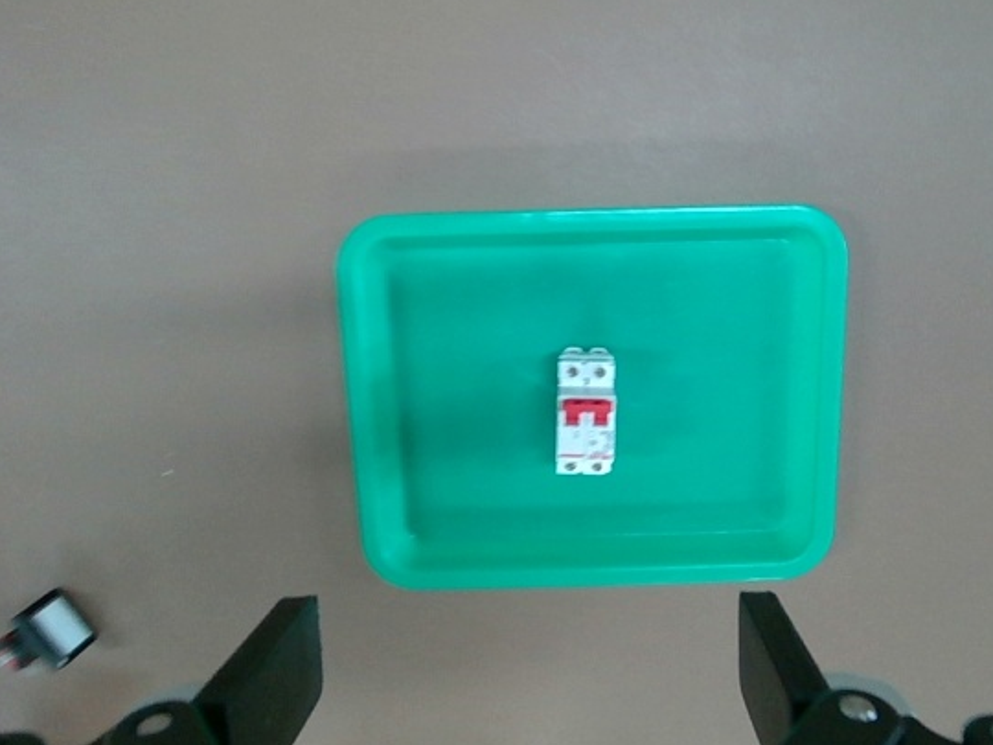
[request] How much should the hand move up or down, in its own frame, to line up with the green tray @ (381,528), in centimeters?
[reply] 10.9 cm down
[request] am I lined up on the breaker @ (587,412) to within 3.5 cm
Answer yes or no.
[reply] Yes
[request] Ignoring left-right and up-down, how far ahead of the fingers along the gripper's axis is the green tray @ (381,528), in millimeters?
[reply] 332 mm
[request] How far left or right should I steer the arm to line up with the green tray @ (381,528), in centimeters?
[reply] 12.5 cm left
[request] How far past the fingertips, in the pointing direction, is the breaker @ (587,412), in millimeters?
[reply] 275 mm
